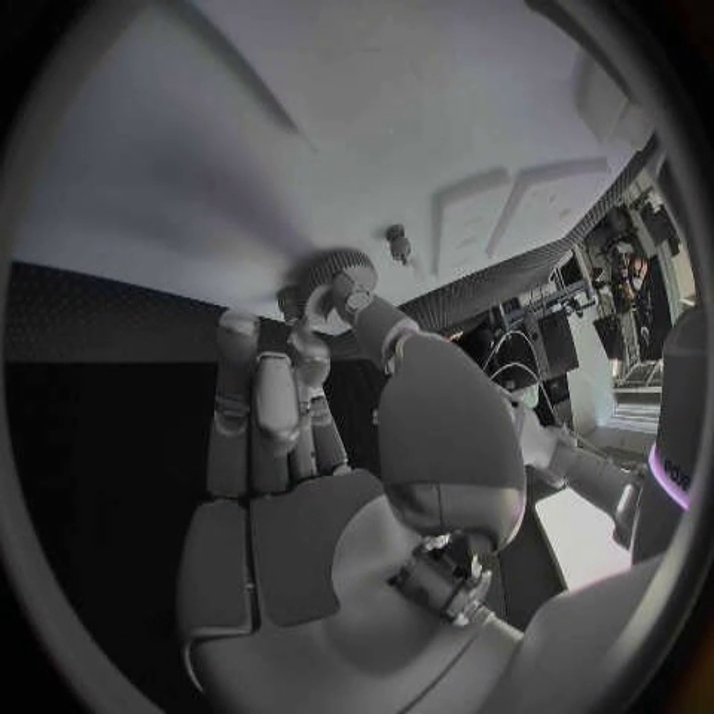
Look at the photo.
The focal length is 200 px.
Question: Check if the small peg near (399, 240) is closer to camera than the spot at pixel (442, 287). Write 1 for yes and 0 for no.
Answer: 1

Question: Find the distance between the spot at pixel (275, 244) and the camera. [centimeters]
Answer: 10.2 cm

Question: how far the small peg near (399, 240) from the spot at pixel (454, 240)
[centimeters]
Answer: 5.6 cm

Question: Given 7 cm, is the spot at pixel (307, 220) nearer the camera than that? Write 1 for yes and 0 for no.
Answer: 0

